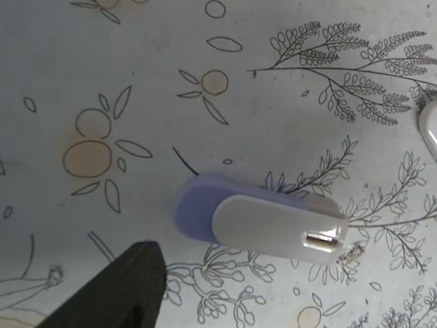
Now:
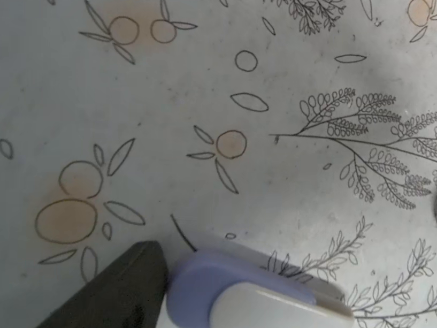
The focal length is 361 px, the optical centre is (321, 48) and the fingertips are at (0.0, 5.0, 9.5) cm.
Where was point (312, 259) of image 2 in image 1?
[306, 176]
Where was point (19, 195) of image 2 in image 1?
[46, 140]
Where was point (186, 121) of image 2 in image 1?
[172, 66]
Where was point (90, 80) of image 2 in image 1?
[86, 41]
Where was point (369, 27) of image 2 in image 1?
out of view
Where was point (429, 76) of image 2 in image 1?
[390, 1]
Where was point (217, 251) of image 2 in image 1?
[217, 175]
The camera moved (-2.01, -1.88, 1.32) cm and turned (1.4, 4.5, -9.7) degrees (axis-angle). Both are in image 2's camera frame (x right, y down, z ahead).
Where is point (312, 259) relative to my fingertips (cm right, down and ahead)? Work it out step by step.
Same point in image 1: (306, 176)
Lens distortion: small
Corrected for the turn = (306, 176) rotated by (-1.4, -4.5, 9.7) degrees = (255, 180)
Disparity in y = 180 - 259 = -79 px
Pixels from centre = 180 - 48 = 132 px
Depth = (focal length * move down - pixels from centre * move ahead) / disparity = (361 * (-1.88) - 132 * 1.32) / (-79) = (-678.68 - 174.24) / (-79) = -852.92 / (-79) = 10.8 cm
Right of the camera: about -0.3 cm
Down from the camera: about 5.9 cm
Offset = (right, down, depth) - fingertips = (-0.3, 5.9, 10.8) - (0.0, 5.0, 9.5) = (-0.3, 0.9, 1.3) cm
Is that point where the fingertips would close? maybe
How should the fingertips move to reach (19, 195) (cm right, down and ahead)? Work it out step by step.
Same point in image 1: (46, 140)
Lens distortion: small
Corrected for the turn = (46, 140) rotated by (-1.4, -4.5, 9.7) degrees = (-17, 102)
Disparity in y = 102 - 195 = -93 px
Pixels from centre = 102 - 48 = 54 px
Depth = (focal length * move down - pixels from centre * move ahead) / disparity = (361 * (-1.88) - 54 * 1.32) / (-93) = (-678.68 - 71.28) / (-93) = -749.96 / (-93) = 8.1 cm
Right of the camera: about -6.8 cm
Down from the camera: about 3.1 cm
Offset = (right, down, depth) - fingertips = (-6.8, 3.1, 8.1) - (0.0, 5.0, 9.5) = (-6.8, -1.9, -1.4) cm
Is that point where the fingertips would close? no
